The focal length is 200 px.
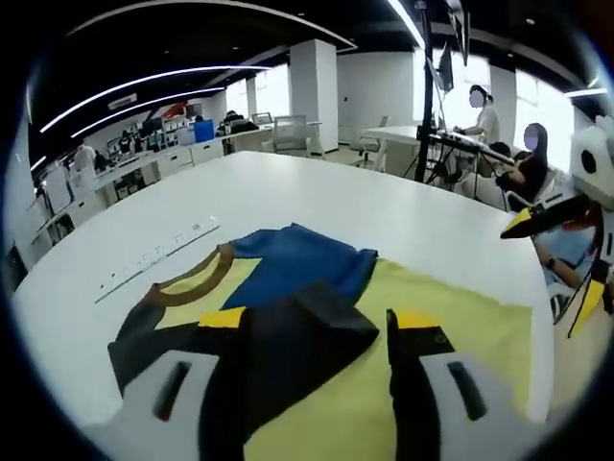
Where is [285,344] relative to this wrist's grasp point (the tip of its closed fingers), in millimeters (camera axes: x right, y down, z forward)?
(-24, 50, 29)

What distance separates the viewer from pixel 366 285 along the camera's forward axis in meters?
0.211

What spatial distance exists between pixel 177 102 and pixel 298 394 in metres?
7.105

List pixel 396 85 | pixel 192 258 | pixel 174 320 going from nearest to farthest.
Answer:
pixel 174 320 → pixel 192 258 → pixel 396 85

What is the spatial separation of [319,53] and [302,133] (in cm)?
222.9

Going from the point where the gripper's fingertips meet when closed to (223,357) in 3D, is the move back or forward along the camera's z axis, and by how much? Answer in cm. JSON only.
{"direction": "back", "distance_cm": 6.4}

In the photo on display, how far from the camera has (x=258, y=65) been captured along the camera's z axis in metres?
3.932

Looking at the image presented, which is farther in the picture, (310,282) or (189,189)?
(189,189)

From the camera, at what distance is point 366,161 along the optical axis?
2.976 m

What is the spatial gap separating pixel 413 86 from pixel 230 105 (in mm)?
5179

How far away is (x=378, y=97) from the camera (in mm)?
3538

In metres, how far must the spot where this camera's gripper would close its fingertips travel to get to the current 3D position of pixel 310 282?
0.091

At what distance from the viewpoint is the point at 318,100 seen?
3.392 metres

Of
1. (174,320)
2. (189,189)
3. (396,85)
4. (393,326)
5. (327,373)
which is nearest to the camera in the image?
(393,326)

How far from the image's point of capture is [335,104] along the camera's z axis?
3.759m

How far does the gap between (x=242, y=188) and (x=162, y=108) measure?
6.401m

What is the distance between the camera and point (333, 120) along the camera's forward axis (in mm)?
3906

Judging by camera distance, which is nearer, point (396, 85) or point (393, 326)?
point (393, 326)

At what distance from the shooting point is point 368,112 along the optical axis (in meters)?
3.837

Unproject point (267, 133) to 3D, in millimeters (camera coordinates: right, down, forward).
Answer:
(-682, -1315, 2583)

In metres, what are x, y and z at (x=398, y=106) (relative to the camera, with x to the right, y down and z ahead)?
(1.716, -2.513, 3.400)

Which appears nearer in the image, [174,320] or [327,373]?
[327,373]

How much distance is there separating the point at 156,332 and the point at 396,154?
2.566 meters

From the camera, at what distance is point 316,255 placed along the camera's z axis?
0.250 m

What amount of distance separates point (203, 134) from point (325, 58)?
296.1 centimetres

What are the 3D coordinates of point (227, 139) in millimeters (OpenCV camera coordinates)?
(-1073, -1073, 2149)

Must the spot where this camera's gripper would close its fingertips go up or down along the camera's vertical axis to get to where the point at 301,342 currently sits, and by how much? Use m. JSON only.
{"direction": "down", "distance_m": 0.048}
